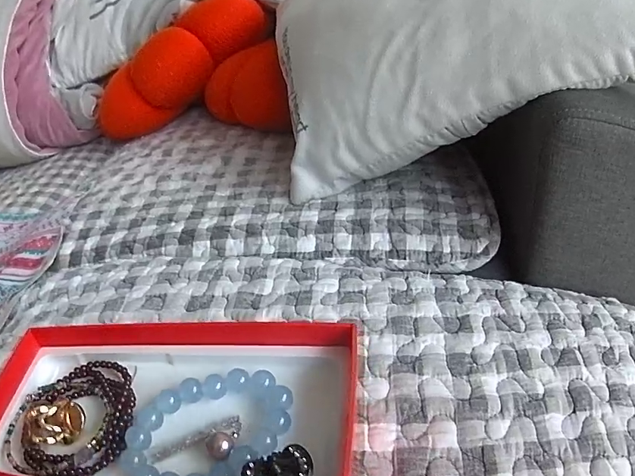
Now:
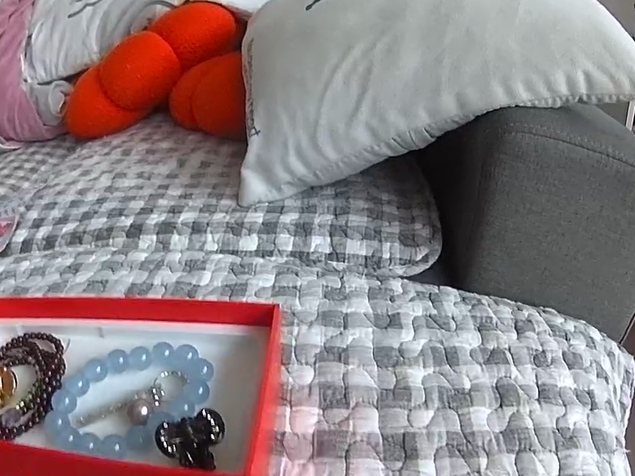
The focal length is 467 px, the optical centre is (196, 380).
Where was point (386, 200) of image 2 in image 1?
[440, 189]
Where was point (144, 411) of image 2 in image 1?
[224, 446]
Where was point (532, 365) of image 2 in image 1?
[601, 364]
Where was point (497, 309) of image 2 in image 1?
[563, 304]
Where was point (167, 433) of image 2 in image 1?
[253, 473]
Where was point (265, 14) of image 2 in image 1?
[295, 1]
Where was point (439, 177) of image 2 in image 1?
[490, 162]
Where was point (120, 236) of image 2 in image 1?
[172, 243]
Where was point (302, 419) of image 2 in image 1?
[381, 437]
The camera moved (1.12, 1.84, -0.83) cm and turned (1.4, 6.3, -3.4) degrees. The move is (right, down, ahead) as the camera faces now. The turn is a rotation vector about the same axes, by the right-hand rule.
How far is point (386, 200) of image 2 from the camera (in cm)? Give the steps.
In image 1: (440, 189)
Lens distortion: too large to triangulate
Depth by eye ~ 40.7 cm
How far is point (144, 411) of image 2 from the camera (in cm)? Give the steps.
In image 1: (224, 446)
Lens distortion: small
Corrected for the turn = (224, 446) rotated by (-1.4, -6.3, 3.4) degrees = (168, 458)
Parallax in y = 458 - 411 = 47 px
Pixels from centre = 458 - 380 = 78 px
Depth = (focal length * move down - pixels from centre * move ahead) / parallax = (467 * 1.84 - 78 * (-0.83)) / 47 = (859.28 - (-64.74)) / 47 = 924.02 / 47 = 19.7 cm
